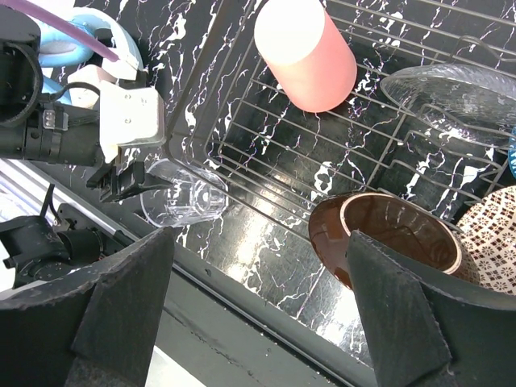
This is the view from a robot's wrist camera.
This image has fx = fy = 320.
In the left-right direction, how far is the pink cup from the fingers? right by 0.038 m
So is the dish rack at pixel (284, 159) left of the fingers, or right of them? right
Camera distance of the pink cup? about 0.252 m
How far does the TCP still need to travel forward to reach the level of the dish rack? about 0.225 m
